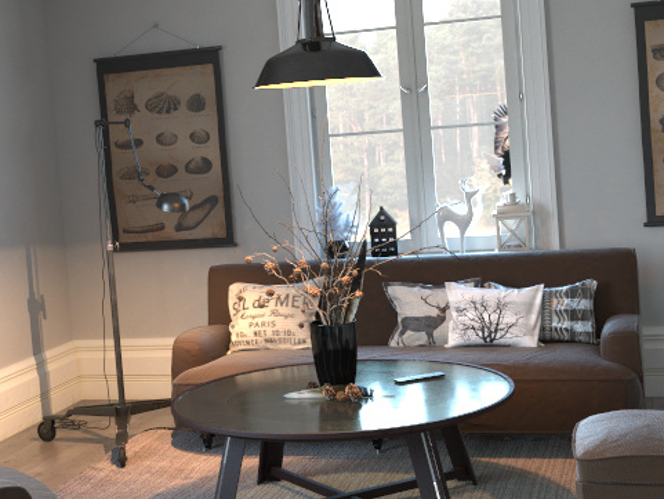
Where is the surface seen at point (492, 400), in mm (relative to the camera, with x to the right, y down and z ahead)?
(564, 532, 4425)

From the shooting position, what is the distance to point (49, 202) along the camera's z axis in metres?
7.05

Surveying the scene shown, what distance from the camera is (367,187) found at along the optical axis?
679cm

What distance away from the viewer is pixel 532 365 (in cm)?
536

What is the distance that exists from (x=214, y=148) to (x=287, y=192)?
49cm

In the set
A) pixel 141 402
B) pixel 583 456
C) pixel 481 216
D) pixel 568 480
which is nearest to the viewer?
pixel 583 456

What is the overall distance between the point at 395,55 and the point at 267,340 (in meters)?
1.75

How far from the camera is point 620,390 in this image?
5.25 meters

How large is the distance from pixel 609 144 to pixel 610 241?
50 centimetres

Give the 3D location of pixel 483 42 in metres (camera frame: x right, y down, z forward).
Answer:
(0.81, -1.10, 6.55)

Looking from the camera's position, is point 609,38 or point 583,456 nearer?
point 583,456

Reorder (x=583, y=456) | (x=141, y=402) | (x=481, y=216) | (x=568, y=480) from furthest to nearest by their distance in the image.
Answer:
(x=481, y=216) → (x=141, y=402) → (x=568, y=480) → (x=583, y=456)

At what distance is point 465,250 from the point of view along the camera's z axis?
6715 millimetres

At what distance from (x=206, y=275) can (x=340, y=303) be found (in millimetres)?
2508

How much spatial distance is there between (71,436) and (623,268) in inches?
114

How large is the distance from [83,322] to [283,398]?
291 centimetres

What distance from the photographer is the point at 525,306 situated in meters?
5.70

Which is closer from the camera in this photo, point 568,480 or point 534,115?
point 568,480

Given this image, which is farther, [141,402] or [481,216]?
[481,216]

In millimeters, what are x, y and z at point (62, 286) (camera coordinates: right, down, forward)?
(-1596, 222, 7180)

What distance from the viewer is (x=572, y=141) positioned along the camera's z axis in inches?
254

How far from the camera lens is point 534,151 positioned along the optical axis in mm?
6496

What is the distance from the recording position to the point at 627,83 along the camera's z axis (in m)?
6.36
